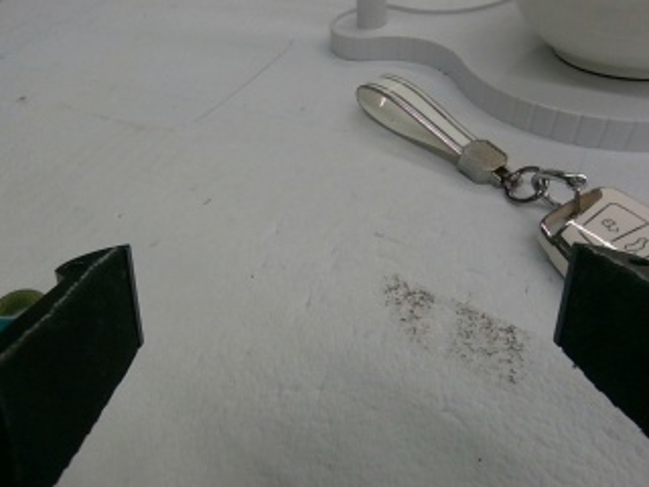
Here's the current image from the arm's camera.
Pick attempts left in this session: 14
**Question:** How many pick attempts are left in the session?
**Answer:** 14 pick attempts

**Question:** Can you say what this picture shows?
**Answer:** A car key fob on a keychain with a pale looped strap lies on a scuffed white surface between two dark gripper fingers, near a white base with a wavy edge.

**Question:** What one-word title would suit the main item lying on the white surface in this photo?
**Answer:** Keychain

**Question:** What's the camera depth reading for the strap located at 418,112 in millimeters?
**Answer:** 214 mm.

